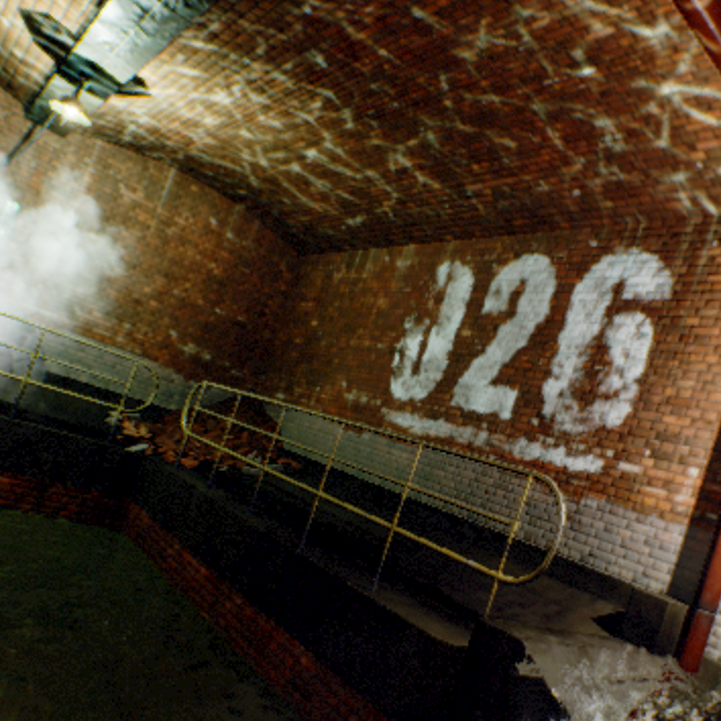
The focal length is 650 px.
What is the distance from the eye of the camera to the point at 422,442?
17.5ft

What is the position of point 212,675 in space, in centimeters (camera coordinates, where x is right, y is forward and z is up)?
(-151, 661, -329)

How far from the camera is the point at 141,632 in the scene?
27.4 feet

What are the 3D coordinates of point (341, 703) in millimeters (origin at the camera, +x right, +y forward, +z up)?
(-149, 4912, -2742)

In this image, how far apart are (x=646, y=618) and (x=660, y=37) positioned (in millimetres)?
4519

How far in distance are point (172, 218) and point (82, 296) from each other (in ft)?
6.81

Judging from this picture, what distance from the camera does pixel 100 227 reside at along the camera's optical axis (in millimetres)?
12016

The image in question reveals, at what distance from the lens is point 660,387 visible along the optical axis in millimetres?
6166

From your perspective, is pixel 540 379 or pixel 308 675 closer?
pixel 308 675

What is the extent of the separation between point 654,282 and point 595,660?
422cm

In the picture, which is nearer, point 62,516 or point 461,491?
point 461,491

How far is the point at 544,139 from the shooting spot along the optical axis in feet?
22.8

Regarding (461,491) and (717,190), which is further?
(461,491)

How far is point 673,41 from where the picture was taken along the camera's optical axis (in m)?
5.09

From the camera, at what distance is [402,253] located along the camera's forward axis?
10898mm

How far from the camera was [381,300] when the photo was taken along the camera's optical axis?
10.9m

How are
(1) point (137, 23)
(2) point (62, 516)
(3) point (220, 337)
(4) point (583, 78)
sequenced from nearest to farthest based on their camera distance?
(4) point (583, 78) < (1) point (137, 23) < (2) point (62, 516) < (3) point (220, 337)

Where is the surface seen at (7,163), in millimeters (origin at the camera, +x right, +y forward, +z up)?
(-4959, 10641, 2689)

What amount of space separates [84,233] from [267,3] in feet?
22.1

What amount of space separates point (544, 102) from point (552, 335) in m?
2.48

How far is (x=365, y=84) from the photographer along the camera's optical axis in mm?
7419

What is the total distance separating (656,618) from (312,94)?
664 cm

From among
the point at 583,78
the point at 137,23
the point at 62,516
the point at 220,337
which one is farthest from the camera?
the point at 220,337
